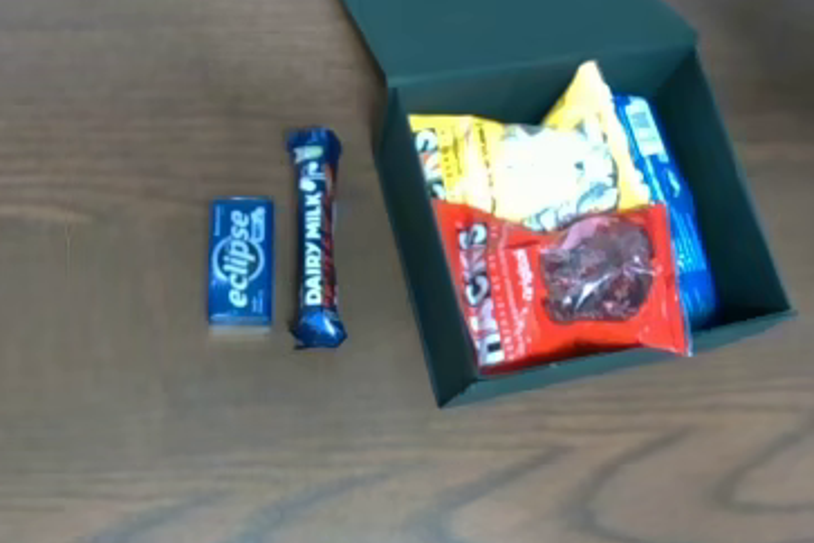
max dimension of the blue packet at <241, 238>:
8.1 cm
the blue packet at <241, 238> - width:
3.8 cm
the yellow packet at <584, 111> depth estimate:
44.4 cm
